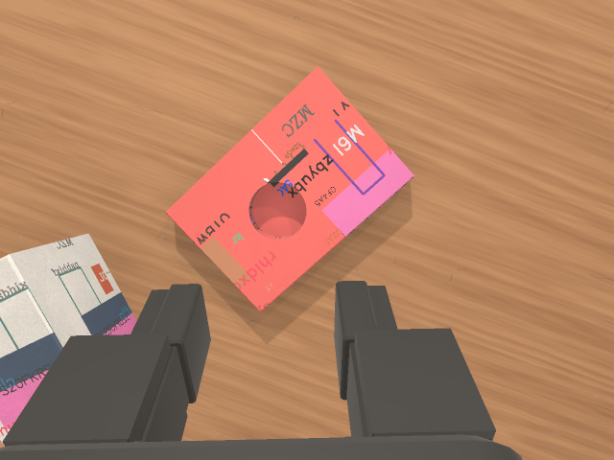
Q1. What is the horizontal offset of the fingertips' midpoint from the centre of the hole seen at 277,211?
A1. 2.7 centimeters

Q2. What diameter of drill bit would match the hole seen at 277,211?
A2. 2.4 centimeters

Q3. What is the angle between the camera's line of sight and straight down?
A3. 8°

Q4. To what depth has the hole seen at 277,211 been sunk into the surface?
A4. 0.8 centimeters

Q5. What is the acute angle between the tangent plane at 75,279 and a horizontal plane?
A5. 90°

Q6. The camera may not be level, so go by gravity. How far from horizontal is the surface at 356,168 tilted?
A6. 0°

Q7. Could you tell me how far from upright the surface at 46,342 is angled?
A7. 90°

